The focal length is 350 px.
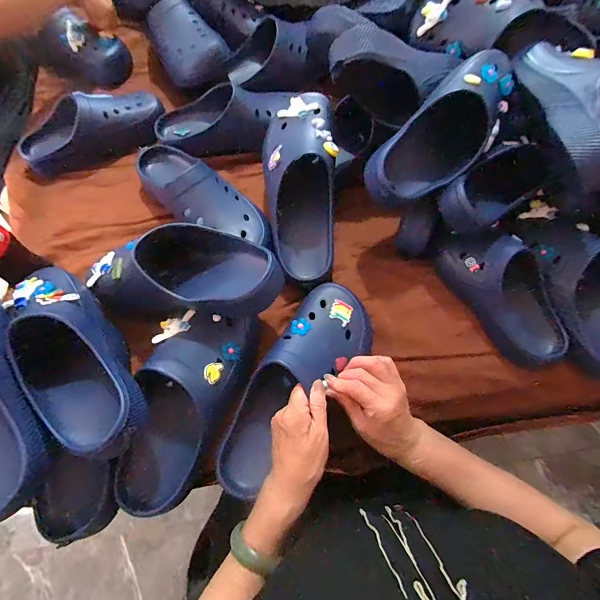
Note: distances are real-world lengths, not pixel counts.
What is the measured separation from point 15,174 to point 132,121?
9.17 inches

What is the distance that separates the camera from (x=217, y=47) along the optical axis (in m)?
0.66

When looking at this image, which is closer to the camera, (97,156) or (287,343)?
(287,343)

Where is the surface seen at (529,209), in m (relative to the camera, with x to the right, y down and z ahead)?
(0.358, -0.141, 0.539)

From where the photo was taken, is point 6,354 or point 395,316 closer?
point 6,354

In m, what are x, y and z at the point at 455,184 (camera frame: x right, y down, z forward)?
(0.200, -0.149, 0.447)

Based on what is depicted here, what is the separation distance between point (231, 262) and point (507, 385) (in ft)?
1.36

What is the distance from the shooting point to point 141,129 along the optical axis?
650mm

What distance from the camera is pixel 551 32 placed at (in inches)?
20.62

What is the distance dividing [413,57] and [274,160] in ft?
0.79

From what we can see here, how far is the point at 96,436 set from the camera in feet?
1.20

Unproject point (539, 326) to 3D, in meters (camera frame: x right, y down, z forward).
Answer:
(0.328, 0.037, 0.474)

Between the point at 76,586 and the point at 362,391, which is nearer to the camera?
the point at 362,391

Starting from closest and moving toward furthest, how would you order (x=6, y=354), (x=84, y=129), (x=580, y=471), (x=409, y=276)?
(x=6, y=354) → (x=409, y=276) → (x=84, y=129) → (x=580, y=471)

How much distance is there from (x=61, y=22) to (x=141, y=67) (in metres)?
0.19

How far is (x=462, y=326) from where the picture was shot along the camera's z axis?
514 millimetres

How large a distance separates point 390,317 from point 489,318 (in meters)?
0.14

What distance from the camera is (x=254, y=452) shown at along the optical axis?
43.9cm

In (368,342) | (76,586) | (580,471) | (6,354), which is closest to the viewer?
(6,354)

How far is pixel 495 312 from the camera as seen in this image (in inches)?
18.95

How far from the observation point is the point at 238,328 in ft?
1.54

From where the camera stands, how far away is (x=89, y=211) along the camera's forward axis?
2.077 ft

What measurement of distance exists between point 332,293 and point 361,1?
0.63 m
